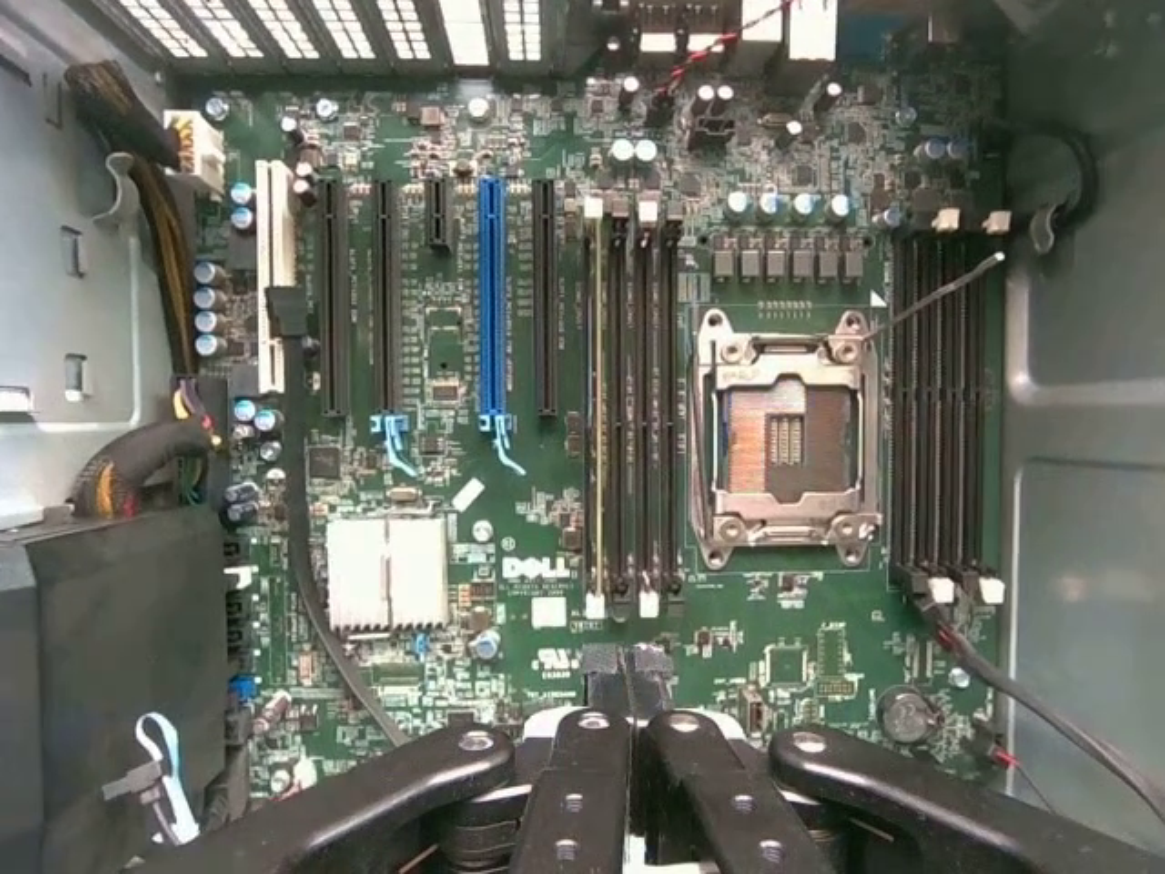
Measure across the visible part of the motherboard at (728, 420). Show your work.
True span ≈ 30.6 cm
Opposite edges: (231, 439), (997, 411)
Span in the image = √((997 − 231)² + (439 − 411)²) = 767 px
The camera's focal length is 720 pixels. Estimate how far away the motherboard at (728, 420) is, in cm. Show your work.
Distance from the camera = focal length × true span ÷ span in the image = 720 × 30.6 ÷ 767 = 28.7 cm
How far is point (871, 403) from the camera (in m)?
0.290
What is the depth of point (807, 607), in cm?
29.3
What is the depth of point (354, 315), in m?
0.282
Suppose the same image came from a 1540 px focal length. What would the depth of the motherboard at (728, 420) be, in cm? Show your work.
Distance from the camera = focal length × true span ÷ span in the image = 1540 × 30.6 ÷ 767 = 61.4 cm
